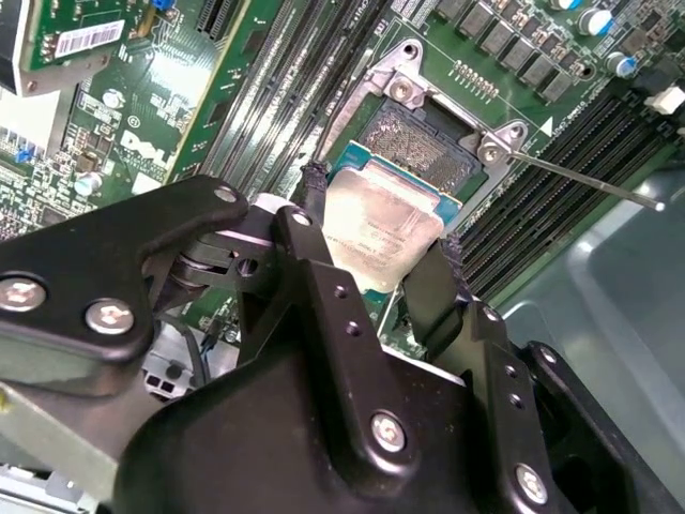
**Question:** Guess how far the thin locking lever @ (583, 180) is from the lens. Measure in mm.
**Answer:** Roughly 138 mm from the viewpoint.

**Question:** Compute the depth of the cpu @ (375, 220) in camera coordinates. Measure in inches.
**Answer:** Approximately 5.7 in.

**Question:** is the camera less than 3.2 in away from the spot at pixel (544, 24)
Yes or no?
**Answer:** No

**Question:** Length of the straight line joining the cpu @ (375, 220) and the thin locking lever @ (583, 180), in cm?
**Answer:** 6.9 cm or so.

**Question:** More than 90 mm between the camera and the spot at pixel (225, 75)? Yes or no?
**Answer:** Yes

